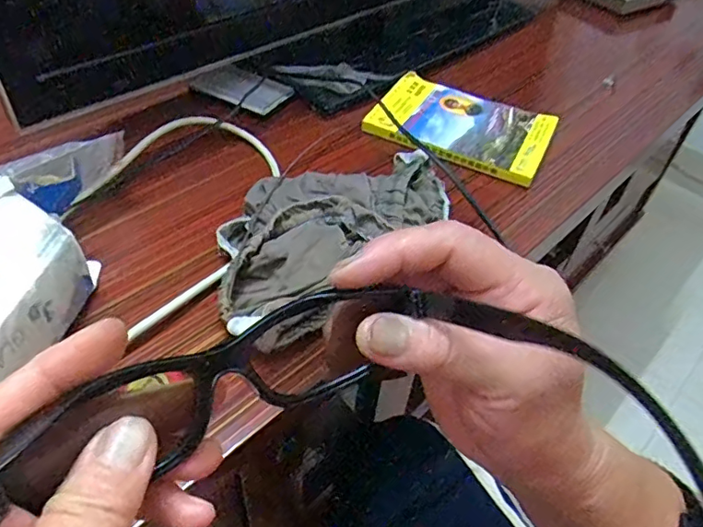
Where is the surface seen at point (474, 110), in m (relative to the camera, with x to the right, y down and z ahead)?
(0.142, -0.178, 0.638)

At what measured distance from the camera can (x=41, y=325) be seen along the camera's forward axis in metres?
0.340

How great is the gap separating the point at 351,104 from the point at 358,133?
0.038 meters

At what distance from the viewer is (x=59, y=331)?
1.183ft

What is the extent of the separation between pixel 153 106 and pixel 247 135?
0.473 ft

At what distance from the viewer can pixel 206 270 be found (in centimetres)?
42.9

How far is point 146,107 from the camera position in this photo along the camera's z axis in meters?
0.625

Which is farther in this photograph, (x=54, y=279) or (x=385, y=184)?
(x=385, y=184)

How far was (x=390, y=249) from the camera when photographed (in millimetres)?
207

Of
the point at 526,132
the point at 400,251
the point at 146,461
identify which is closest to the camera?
the point at 146,461

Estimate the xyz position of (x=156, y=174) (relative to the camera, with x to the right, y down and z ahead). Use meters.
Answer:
(-0.186, -0.085, 0.522)

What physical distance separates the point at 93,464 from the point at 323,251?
0.263 metres

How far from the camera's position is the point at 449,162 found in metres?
0.577

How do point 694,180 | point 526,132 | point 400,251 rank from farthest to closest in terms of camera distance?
point 694,180 → point 526,132 → point 400,251

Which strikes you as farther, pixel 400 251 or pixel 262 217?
pixel 262 217

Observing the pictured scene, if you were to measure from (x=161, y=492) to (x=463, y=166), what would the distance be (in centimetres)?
45.9

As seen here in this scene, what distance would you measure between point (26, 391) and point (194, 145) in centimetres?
42.6

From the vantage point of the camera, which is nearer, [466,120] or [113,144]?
[113,144]

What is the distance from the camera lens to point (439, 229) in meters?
0.210

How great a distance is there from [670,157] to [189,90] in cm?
133.9

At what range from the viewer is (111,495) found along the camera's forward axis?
0.510 feet

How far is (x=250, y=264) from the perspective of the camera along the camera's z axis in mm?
409

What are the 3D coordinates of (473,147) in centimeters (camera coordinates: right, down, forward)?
(12.7, -12.1, 57.4)
